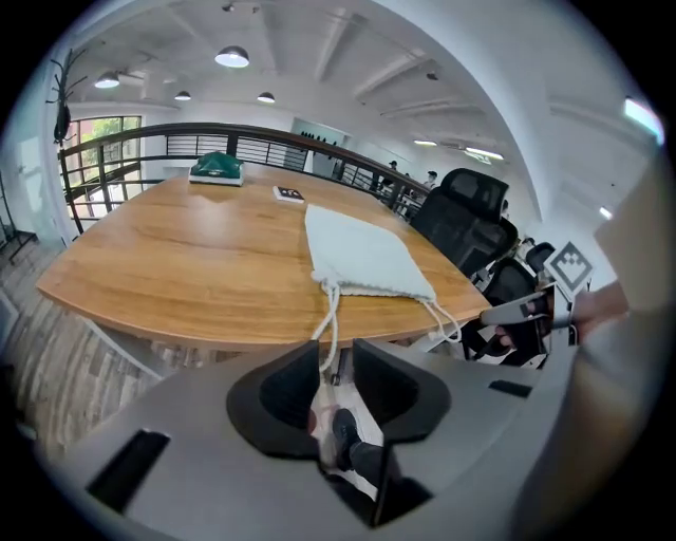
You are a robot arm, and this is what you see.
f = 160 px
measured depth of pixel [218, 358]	0.620 metres
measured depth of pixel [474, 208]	0.518 metres
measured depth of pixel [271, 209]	0.352 metres
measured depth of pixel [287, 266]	0.220 metres
